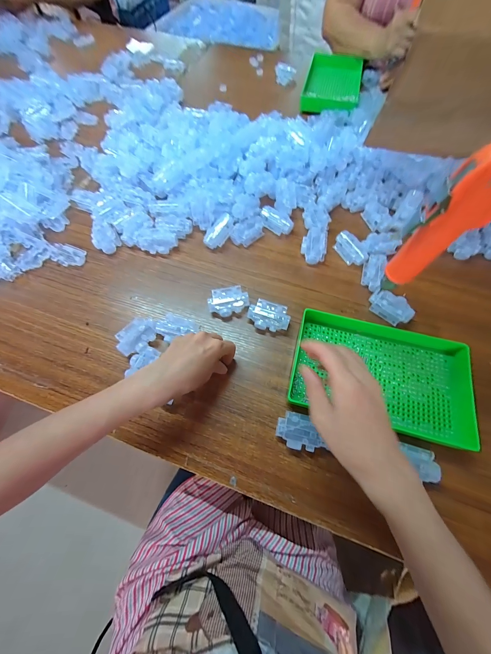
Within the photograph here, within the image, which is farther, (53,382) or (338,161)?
(338,161)

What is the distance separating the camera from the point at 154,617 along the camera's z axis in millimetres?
309

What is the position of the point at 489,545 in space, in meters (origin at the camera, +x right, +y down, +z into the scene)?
(0.305, 0.274, 0.308)

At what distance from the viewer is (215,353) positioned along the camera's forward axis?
0.316m

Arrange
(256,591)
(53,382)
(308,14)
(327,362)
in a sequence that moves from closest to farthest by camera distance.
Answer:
1. (327,362)
2. (256,591)
3. (53,382)
4. (308,14)

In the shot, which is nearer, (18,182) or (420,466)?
(420,466)

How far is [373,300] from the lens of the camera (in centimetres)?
41.7

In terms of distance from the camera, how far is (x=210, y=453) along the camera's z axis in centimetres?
34.4

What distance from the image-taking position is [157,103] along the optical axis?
613 millimetres

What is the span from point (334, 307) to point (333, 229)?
180 millimetres

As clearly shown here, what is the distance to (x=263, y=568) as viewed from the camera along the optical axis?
348mm

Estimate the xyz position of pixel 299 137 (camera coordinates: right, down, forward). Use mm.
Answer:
(115, -400, 519)

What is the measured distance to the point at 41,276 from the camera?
1.499 feet

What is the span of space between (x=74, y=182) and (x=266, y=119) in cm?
45.6

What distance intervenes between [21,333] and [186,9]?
7.171 feet

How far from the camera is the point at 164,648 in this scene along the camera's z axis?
11.14 inches

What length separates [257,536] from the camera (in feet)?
1.309

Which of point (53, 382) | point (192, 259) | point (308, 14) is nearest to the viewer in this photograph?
point (53, 382)

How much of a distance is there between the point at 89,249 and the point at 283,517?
24.01 inches

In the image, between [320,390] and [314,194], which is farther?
[314,194]

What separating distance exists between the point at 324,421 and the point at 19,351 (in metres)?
0.478

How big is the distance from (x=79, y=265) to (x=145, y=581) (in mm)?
522

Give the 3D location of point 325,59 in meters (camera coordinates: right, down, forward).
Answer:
(0.228, -0.763, 0.700)
